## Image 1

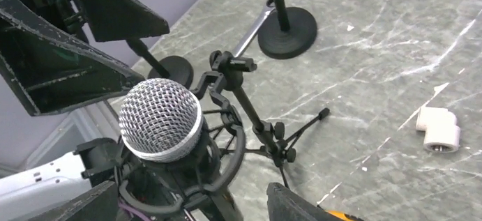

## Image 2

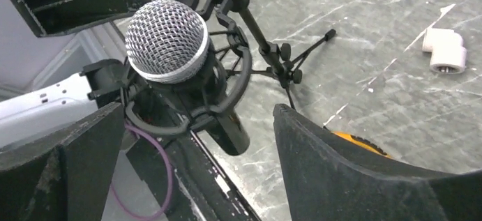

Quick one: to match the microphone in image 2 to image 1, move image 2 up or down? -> Down.
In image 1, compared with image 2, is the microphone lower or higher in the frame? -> Lower.
